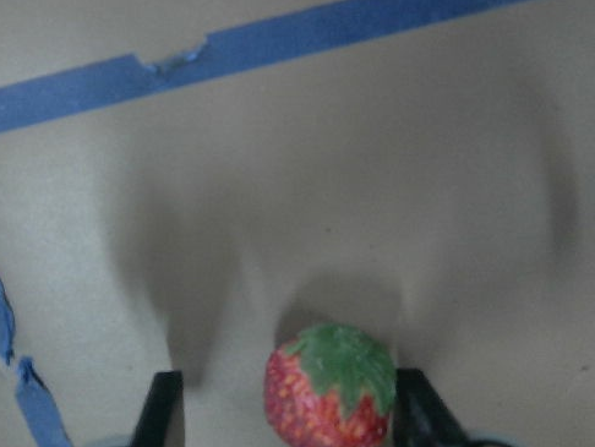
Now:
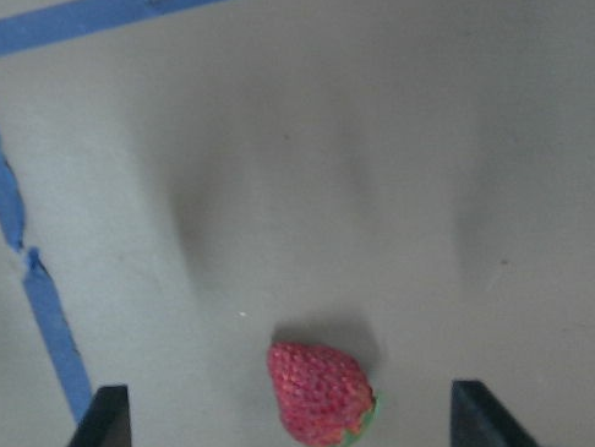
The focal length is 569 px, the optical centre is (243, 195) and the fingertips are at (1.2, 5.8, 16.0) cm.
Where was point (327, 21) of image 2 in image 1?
[381, 93]
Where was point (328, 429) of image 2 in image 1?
out of view
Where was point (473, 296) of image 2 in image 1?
[543, 405]
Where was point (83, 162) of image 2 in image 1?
[83, 259]
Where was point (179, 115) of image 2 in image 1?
[197, 205]
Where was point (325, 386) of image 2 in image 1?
out of view
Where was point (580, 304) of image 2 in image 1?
out of view
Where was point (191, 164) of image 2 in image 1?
[211, 262]
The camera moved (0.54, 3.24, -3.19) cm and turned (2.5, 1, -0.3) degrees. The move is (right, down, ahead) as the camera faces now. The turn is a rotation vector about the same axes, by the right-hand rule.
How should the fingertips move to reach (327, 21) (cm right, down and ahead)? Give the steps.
Same point in image 1: (381, 93)
Lens distortion: small
With the camera's turn undone = (381, 93) rotated by (-2.5, -1, 0.3) degrees = (370, 119)
Shift in y = 119 − 21 = 98 px
Pixels from centre = 119 − 195 = -76 px
Depth = (focal length × move down − pixels from centre × move ahead) ÷ shift = (569 × 3.24 − (-76) × (-3.19)) ÷ 98 = (1843.56 − 242.44) ÷ 98 = 1601.12 ÷ 98 = 16.3 cm
Right of the camera = (x − centre x) × depth ÷ focal length = (327 − 243) × 16.3 ÷ 569 = 2.4 cm
Down from the camera = (y − centre y) × depth ÷ focal length = (21 − 195) × 16.3 ÷ 569 = -5.0 cm
Offset = (right, down, depth) − fingertips = (2.4, -5.0, 16.3) − (1.2, 5.8, 16.0) = (1.2, -10.8, 0.3) cm
Would closing now pinch that exact spot? no
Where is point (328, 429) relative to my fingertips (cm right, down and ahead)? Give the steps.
Same point in image 1: out of view, so can't triangulate
Depth ≈ 17.6 cm
Right of the camera = (x − centre x) × depth ÷ focal length = (328 − 243) × 17.6 ÷ 569 = 2.6 cm
Down from the camera = (y − centre y) × depth ÷ focal length = (429 − 195) × 17.6 ÷ 569 = 7.2 cm
Offset = (right, down, depth) − fingertips = (2.6, 7.2, 17.6) − (1.2, 5.8, 16.0) = (1.4, 1.4, 1.6) cm
Would closing now pinch that exact spot? maybe
